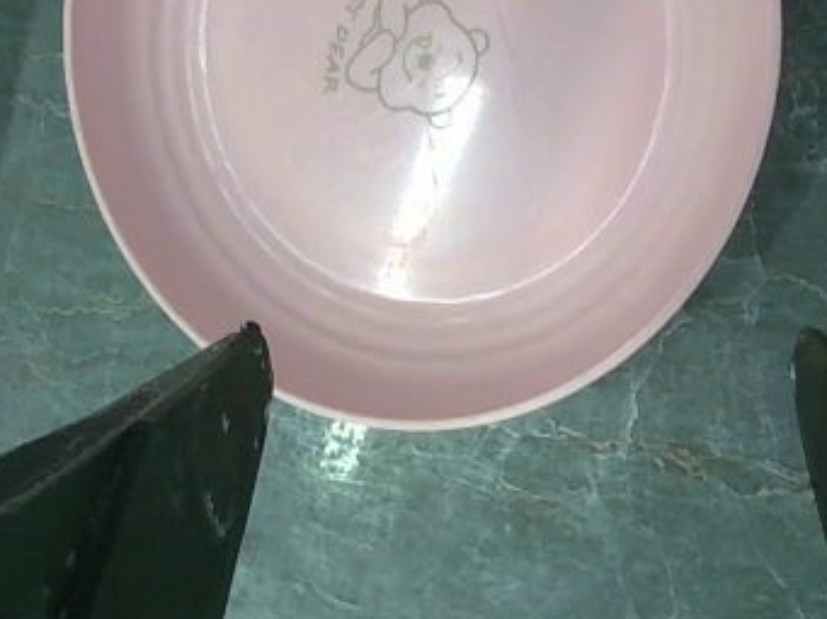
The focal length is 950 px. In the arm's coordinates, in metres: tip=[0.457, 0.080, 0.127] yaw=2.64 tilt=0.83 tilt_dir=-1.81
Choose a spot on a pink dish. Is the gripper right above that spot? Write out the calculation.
Pink dish: at (425, 32)
Where the gripper would land: (636, 283)
Gap right in the picture ≈ -0.061 m
Gap up in the picture ≈ 0.066 m
Picture right, in the arm's axes = (cos(yaw), sin(yaw)) = (cos(2.64), sin(2.64)) = (-0.877, 0.481)
Picture up, in the arm's axes = (-sin(yaw), cos(yaw)) = (-0.481, -0.877)
Move = gap right × picture right + gap up × picture up = -0.061 × (-0.877, 0.481) + 0.066 × (-0.481, -0.877) = (0.022, -0.087) m
Goal = tip + move = (0.457, 0.080) + (0.022, -0.087) = (0.479, -0.007) m
Distance to move = √(0.022² + (-0.087)²) = 0.090 m
Lined up (within 0.02 m)? 0.090 ≥ 0.02, so no
